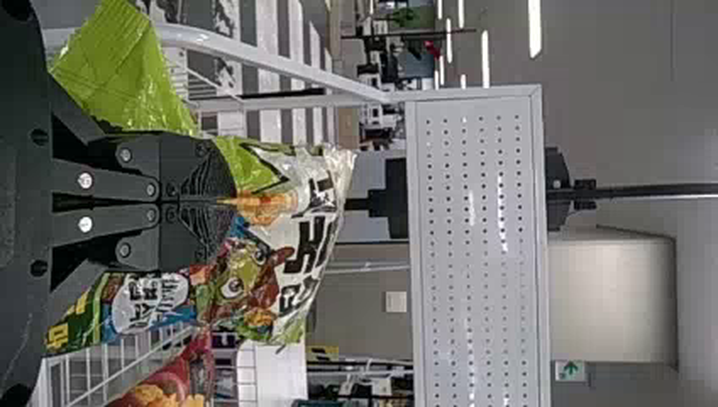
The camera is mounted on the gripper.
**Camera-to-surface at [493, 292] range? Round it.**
0.53m

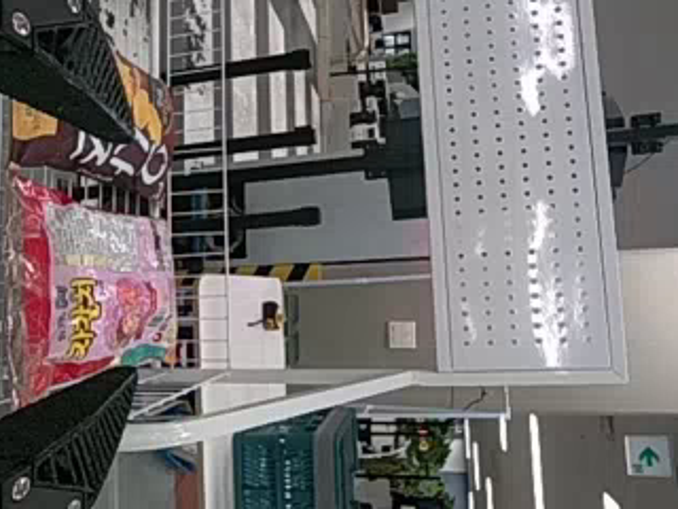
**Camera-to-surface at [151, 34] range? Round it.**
0.60m

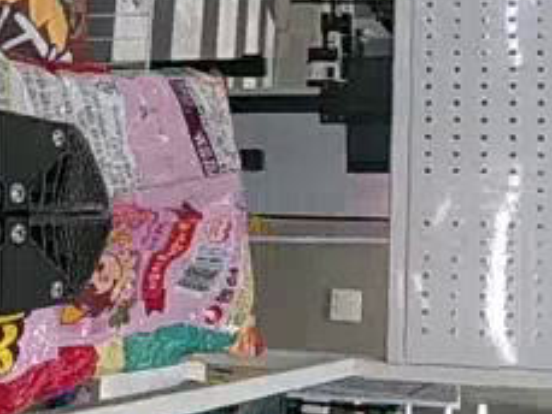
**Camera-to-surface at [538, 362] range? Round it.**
0.44m

